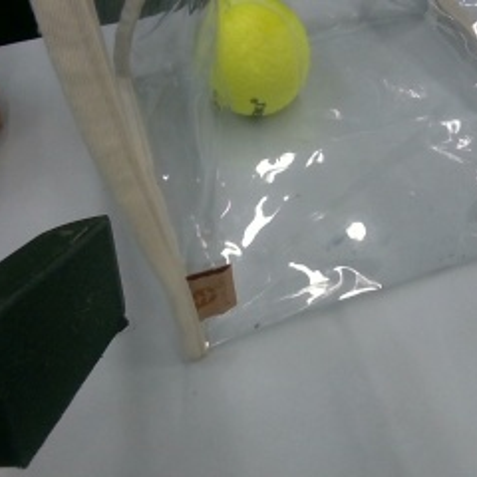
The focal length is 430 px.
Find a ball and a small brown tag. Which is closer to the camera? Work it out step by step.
Ball: at (261, 64), depth: about 23.3 cm
Small brown tag: at (211, 283), depth: about 16.4 cm
Comparison: 16.4 < 23.3
Closer: small brown tag
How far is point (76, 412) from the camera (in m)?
0.188
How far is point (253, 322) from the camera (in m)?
0.207
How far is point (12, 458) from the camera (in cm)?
6.0
